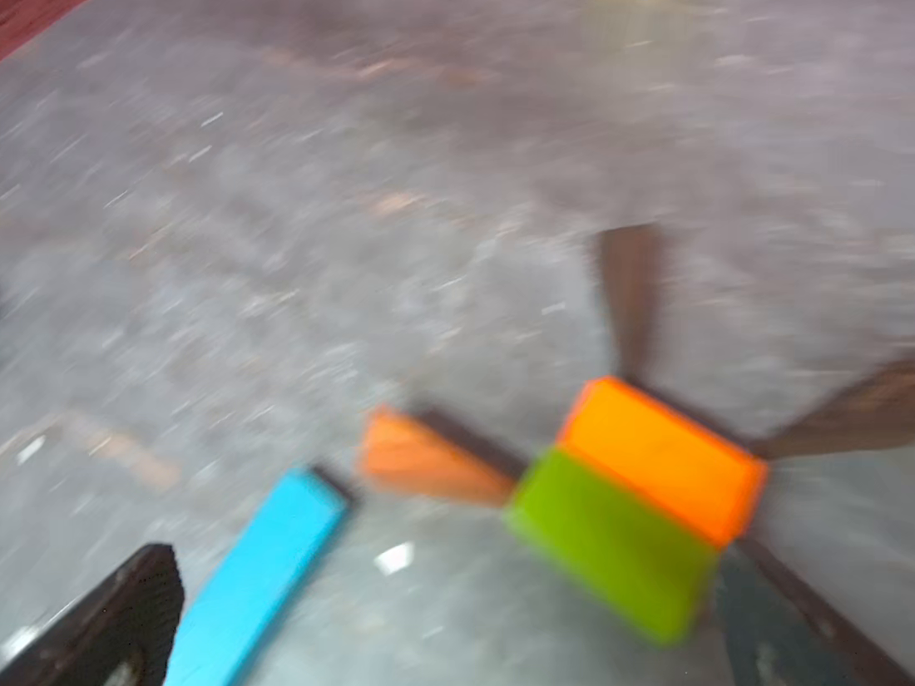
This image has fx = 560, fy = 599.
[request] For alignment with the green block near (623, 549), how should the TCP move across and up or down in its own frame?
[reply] It's 5.9 centimetres right and 7.2 centimetres down.
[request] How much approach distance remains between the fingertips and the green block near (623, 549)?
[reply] 6.3 centimetres from the fingertips.
